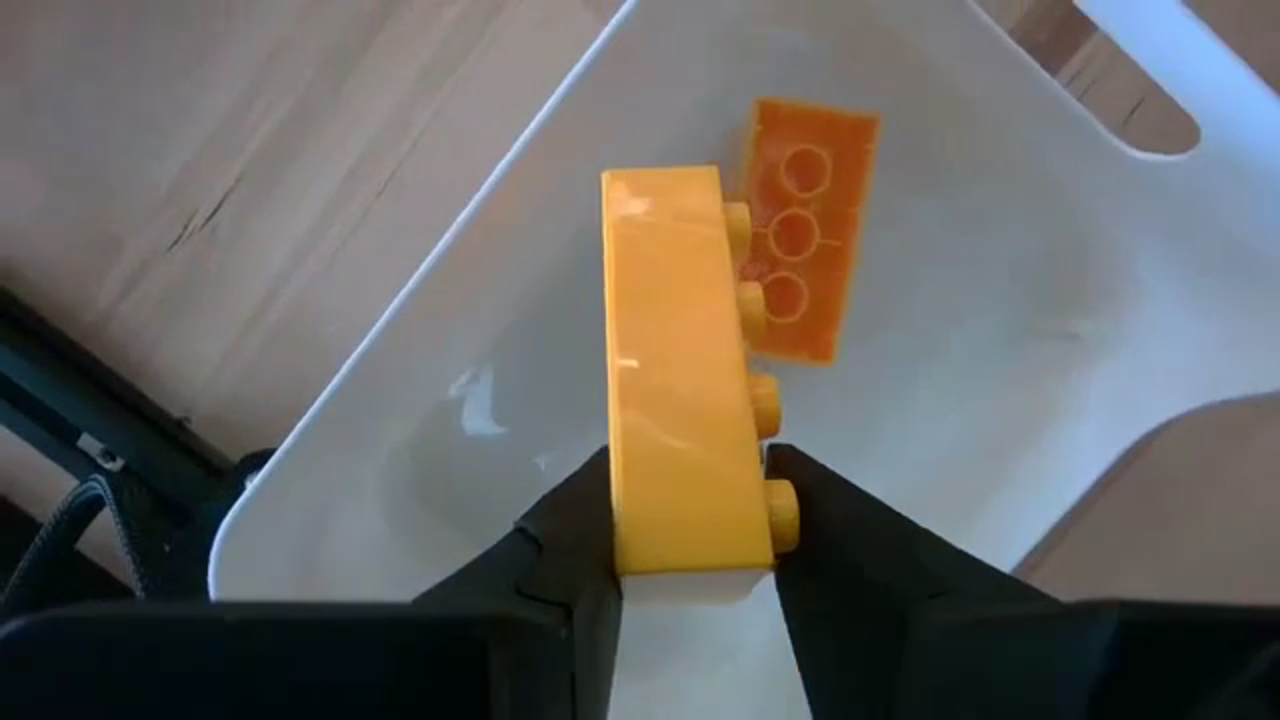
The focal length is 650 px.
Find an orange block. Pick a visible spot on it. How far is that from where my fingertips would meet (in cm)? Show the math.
Where the fingertips would meet: pixel (705, 479), depth ≈ 11.0 cm
Orange block: pixel (811, 149), depth ≈ 16.2 cm
Ahead = object depth - fingertip depth = 16.2 - 11.0 = 5.2 cm
Right of the fingertips ≈ 3.2 cm
Down from the fingertips ≈ -7.4 cm
Distance = √(ahead² + right² + down²) = √(5.2² + 3.2² + (-7.4)²) = 9.6 cm
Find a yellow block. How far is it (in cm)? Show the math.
Position in the image: (695, 411)
Opposite edges: (609, 372), (745, 368)
Apparent size = √((745 - 609)² + (372 - 368)²) = 136 px
Physical size ≈ 1.9 cm
Depth = focal length · physical size / apparent size = 650 · 1.9 / 136 = 9.1 cm
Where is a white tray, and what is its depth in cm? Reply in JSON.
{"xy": [1065, 303], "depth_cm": 19.2}
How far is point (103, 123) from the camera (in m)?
0.186
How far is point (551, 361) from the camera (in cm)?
19.7
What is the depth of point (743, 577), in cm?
8.0
